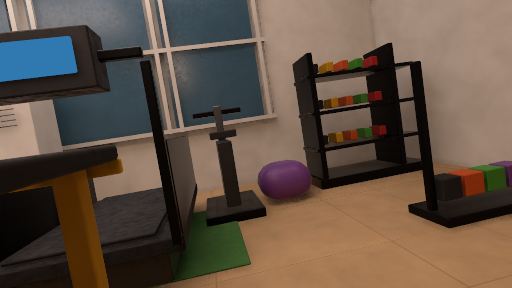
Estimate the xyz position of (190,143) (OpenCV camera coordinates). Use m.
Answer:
(-0.855, -0.007, 3.797)

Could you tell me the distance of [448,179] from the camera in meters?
1.79

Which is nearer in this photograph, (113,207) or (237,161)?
(113,207)

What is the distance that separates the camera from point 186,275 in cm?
159.7

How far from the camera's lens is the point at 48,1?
3.40m

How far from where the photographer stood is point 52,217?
209.7 cm

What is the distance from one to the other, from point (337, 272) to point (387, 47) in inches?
99.49

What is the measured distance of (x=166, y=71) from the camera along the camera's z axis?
3.73 metres

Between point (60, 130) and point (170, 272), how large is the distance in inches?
110.96

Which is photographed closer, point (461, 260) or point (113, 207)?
point (461, 260)

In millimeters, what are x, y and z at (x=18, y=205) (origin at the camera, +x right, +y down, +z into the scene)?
(-1442, 373, 1766)

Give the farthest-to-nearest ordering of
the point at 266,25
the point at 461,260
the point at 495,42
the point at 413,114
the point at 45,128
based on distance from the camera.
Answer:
the point at 266,25, the point at 413,114, the point at 45,128, the point at 495,42, the point at 461,260

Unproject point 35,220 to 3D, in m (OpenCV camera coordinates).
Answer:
(-1.442, 0.500, 1.902)

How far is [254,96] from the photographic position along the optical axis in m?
3.84

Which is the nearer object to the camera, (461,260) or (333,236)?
(461,260)

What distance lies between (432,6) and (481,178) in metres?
2.15

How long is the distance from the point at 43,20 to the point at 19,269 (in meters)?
3.16

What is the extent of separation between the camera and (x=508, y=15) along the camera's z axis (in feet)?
7.76

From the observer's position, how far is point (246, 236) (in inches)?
81.09

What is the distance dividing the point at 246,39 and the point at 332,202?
235.7 cm

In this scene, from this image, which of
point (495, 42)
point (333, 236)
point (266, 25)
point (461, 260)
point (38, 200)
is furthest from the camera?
point (266, 25)

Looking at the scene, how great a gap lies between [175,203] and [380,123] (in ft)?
9.00

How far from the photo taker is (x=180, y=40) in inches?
143.96
